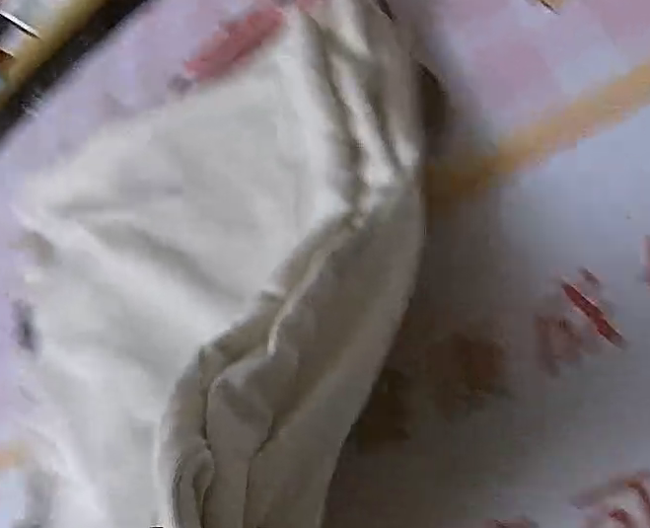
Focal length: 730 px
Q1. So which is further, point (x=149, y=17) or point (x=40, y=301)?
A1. point (x=149, y=17)

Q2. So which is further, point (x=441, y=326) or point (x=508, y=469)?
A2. point (x=441, y=326)

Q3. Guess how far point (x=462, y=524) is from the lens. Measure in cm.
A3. about 20.7 cm

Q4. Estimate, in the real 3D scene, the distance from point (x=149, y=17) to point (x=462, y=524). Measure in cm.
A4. about 45.6 cm

